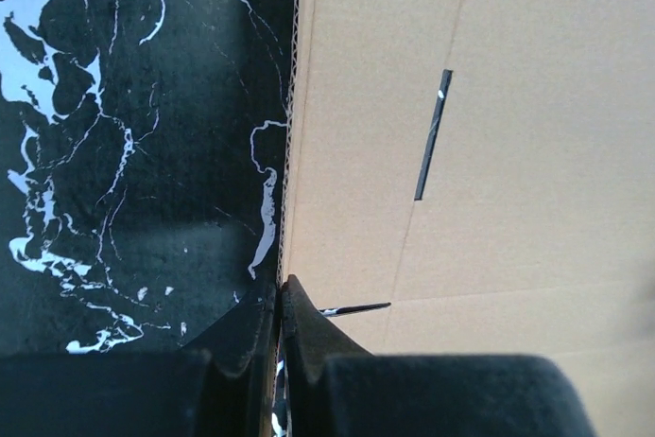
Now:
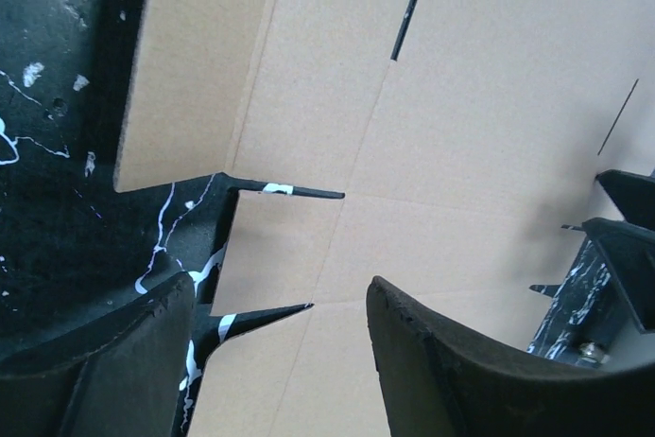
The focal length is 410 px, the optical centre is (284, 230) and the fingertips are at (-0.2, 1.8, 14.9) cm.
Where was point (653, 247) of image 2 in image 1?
out of view
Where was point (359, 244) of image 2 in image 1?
[415, 334]
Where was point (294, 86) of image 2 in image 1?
[324, 247]
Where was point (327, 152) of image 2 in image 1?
[365, 280]
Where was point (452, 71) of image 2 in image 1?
[490, 189]
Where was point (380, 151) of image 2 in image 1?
[420, 267]
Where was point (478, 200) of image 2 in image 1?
[558, 277]
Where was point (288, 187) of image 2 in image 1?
[332, 311]
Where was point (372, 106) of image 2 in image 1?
[403, 238]
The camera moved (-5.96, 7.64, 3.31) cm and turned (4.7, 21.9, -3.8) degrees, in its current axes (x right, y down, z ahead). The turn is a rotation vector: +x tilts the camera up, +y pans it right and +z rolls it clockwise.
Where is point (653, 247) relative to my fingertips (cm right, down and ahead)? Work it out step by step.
In image 1: out of view, so can't triangulate
Depth ≈ 25.7 cm
Right of the camera ≈ 23.5 cm
Down from the camera ≈ 1.1 cm
Offset = (right, down, depth) − fingertips = (23.5, 1.1, 25.7) − (-0.2, 1.8, 14.9) = (23.7, -0.7, 10.8) cm
Between the fingers? no
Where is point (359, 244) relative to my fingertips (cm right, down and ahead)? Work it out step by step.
In image 1: (415, 334)
Lens distortion: small
Without the rotation = (415, 334) rotated by (-4.7, -21.9, 3.8) degrees = (247, 369)
Shift in y = 369 − 244 = 125 px
Pixels from centre = 369 − 230 = 139 px
Depth = (focal length × move down − pixels from centre × move ahead) ÷ shift = (410 × 7.64 − 139 × 3.31) ÷ 125 = (3132.4 − 460.09) ÷ 125 = 2672.31 ÷ 125 = 21.4 cm
Right of the camera = (x − centre x) × depth ÷ focal length = (359 − 284) × 21.4 ÷ 410 = 3.9 cm
Down from the camera = (y − centre y) × depth ÷ focal length = (244 − 230) × 21.4 ÷ 410 = 0.7 cm
Offset = (right, down, depth) − fingertips = (3.9, 0.7, 21.4) − (-0.2, 1.8, 14.9) = (4.1, -1.1, 6.5) cm
Between the fingers? no
